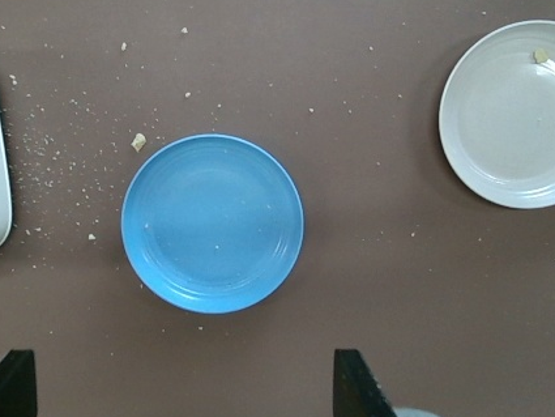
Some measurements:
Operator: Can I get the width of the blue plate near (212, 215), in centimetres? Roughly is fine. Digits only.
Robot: 20
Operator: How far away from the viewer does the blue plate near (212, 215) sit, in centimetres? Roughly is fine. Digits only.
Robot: 57
